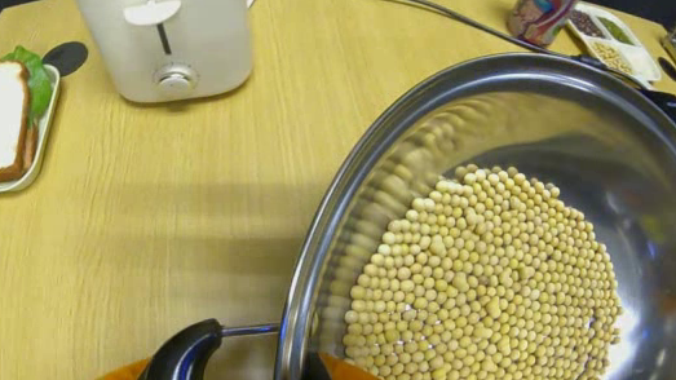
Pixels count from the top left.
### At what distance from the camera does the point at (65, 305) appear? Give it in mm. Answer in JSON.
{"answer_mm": 235}

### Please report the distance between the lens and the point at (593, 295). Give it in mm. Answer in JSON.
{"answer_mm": 217}

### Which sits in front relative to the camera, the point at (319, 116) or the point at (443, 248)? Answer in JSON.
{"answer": "point at (443, 248)"}

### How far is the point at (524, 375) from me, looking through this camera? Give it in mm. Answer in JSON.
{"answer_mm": 192}

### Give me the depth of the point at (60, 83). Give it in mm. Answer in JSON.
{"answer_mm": 324}

